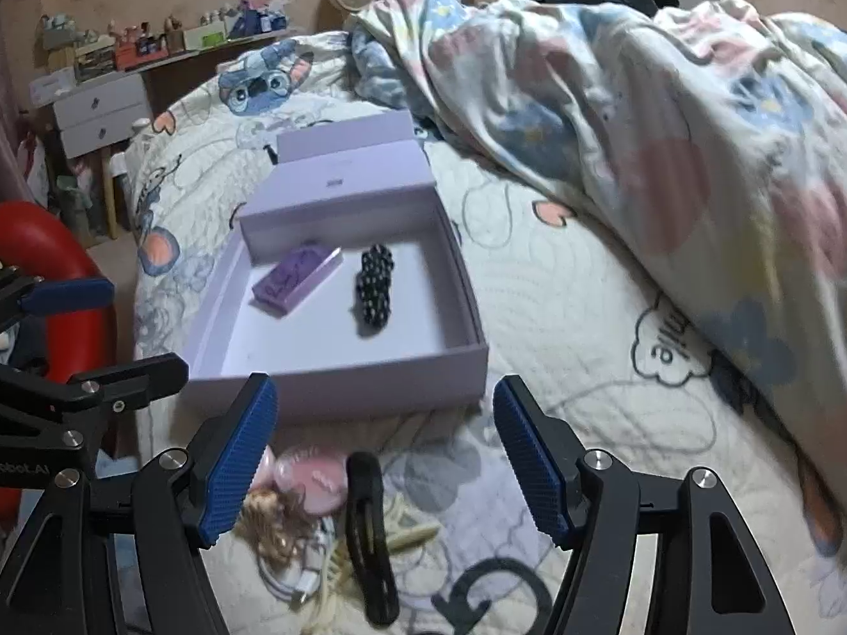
| the purple case measured length (millimeters) | 92 |
| distance from camera to the rumpled floral duvet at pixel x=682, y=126 (millimeters) | 278 |
| the black dotted hair clip depth estimate (millimeters) | 338 |
